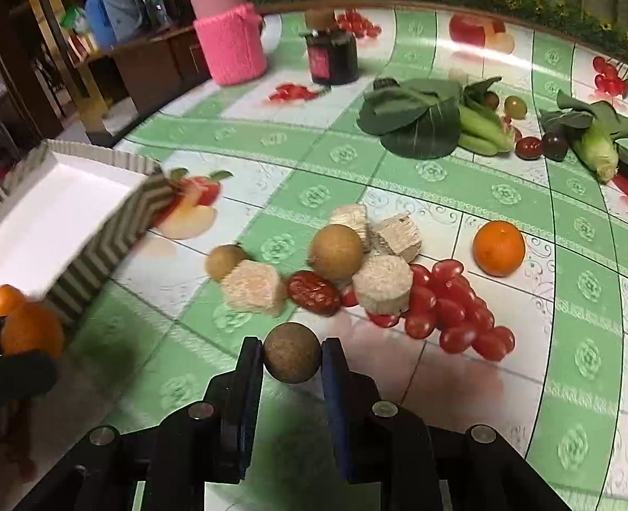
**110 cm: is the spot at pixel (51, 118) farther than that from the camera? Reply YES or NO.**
YES

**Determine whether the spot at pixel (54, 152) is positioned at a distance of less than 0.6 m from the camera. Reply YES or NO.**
YES

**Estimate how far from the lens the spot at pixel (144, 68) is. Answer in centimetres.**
~120.4 cm

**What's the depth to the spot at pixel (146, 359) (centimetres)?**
~16.0 cm

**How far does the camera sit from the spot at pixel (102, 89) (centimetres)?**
~153.1 cm

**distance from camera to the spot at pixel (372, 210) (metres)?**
~0.209 m

